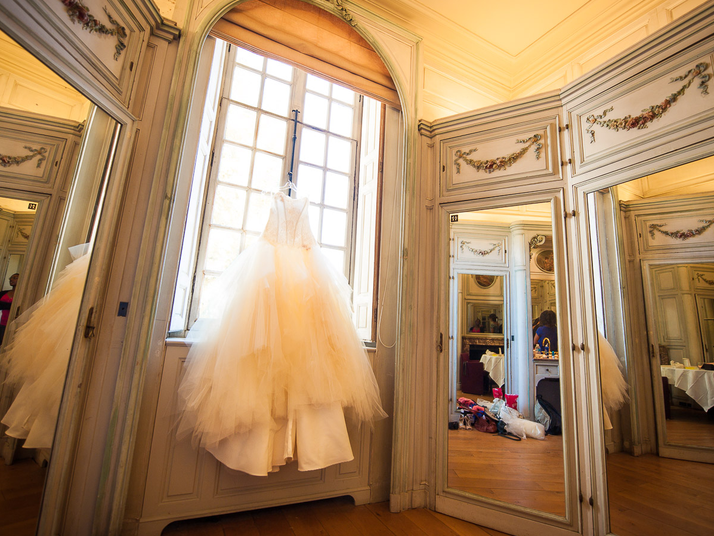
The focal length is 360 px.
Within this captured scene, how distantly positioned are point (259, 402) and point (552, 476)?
158 centimetres

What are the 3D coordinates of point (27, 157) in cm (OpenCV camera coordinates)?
(-110, -37, 123)

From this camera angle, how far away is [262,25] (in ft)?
7.24

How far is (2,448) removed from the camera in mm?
1219

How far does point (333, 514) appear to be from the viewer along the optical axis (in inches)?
82.0

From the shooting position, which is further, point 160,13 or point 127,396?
point 160,13

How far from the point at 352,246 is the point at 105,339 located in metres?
1.62

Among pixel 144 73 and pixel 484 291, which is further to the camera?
pixel 484 291

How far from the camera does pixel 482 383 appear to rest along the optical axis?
7.32 feet

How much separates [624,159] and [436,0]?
1.83 m

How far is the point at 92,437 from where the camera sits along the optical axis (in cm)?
164

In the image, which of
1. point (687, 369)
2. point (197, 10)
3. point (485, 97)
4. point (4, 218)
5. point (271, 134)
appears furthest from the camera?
point (485, 97)

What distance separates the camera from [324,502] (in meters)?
2.22

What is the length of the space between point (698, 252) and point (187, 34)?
2786 mm

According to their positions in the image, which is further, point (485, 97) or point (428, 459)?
point (485, 97)

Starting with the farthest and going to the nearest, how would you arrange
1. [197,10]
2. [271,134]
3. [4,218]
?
[271,134] > [197,10] > [4,218]

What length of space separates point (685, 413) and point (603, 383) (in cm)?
32

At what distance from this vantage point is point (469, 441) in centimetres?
225

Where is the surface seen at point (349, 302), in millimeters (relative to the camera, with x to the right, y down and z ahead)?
(-44, 198, 2137)

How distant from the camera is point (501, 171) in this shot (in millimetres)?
2309

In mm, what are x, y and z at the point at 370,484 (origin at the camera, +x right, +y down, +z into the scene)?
(86, 1334, 2284)

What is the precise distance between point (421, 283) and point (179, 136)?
65.2 inches

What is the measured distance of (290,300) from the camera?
1.91 meters
